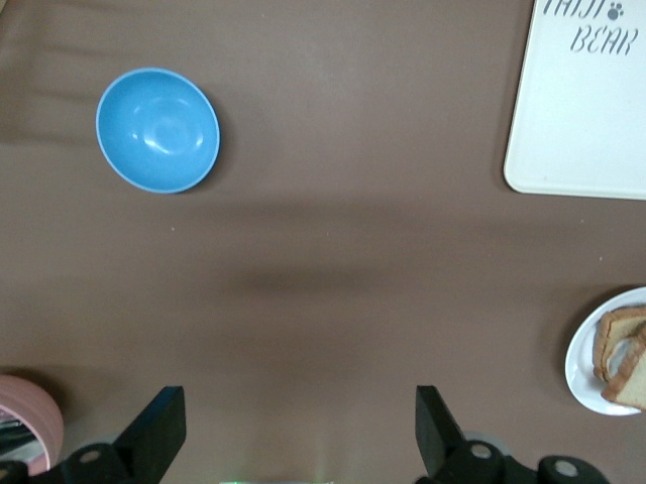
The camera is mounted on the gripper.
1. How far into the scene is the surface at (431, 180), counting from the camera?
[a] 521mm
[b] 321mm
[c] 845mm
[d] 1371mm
[a] 521mm
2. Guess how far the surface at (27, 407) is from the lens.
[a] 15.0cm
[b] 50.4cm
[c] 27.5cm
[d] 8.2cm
[b] 50.4cm
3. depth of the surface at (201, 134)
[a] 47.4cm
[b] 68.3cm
[a] 47.4cm
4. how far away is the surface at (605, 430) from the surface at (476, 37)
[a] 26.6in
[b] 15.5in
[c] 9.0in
[a] 26.6in
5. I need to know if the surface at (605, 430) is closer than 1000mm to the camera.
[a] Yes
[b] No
[a] Yes
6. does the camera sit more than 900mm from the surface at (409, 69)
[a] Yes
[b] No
[b] No
